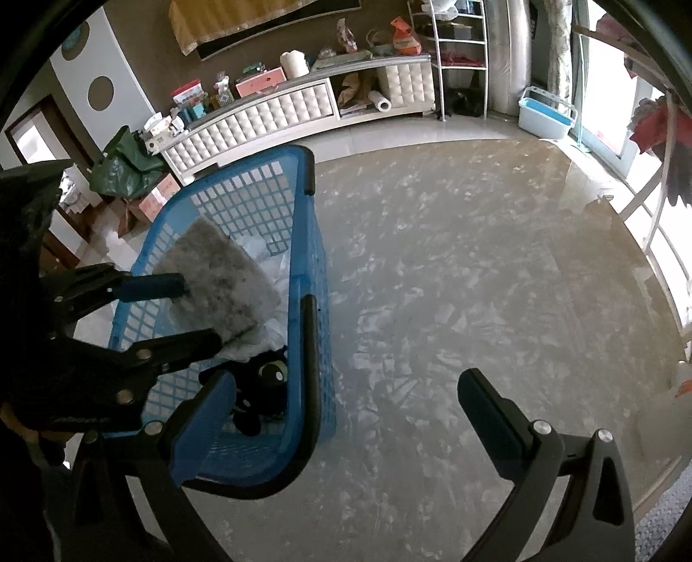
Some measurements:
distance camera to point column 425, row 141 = 114 centimeters
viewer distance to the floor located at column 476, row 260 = 26 centimeters
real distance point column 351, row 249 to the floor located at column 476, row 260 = 14 centimeters
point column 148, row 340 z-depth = 10 centimeters
